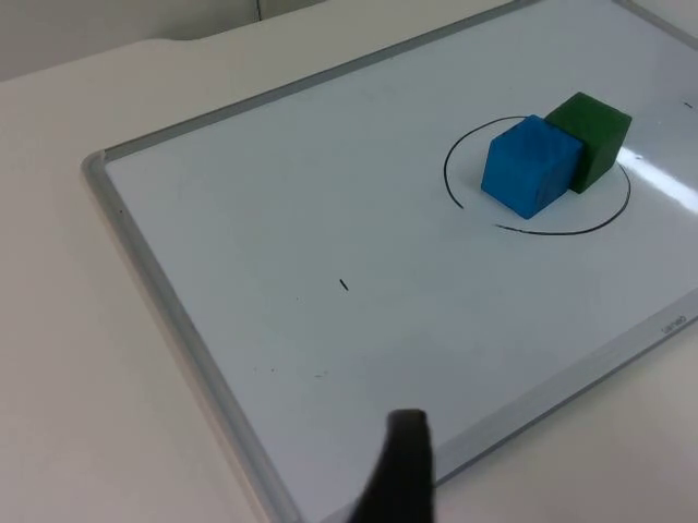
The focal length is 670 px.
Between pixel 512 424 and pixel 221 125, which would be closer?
pixel 512 424

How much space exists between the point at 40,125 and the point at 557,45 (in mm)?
501

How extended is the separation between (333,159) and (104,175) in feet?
0.627

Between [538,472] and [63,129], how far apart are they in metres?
0.489

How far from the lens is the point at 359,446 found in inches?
15.89

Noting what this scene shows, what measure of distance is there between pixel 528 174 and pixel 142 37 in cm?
44.6

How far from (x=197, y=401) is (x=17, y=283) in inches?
6.84

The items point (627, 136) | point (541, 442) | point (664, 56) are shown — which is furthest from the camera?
point (664, 56)

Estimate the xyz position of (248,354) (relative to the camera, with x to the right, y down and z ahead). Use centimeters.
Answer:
(-7.0, 5.4, 44.6)

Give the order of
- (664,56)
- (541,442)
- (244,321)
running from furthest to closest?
(664,56) → (244,321) → (541,442)

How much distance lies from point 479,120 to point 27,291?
1.298 ft

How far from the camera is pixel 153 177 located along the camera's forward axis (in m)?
0.560

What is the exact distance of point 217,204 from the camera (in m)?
0.538

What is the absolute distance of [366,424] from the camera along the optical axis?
412mm

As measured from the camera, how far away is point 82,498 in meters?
0.386

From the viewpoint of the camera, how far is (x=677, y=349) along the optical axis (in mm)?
449

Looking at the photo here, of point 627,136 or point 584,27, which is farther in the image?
point 584,27

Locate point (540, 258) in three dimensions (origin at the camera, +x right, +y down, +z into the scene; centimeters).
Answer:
(13.9, -1.1, 49.8)

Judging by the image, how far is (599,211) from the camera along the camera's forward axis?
0.529 metres

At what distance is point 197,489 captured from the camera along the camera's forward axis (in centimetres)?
38.9

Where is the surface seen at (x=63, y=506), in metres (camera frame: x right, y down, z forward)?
(-0.164, 0.132, 0.383)

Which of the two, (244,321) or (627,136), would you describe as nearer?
(244,321)

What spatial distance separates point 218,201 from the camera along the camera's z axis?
21.27 inches
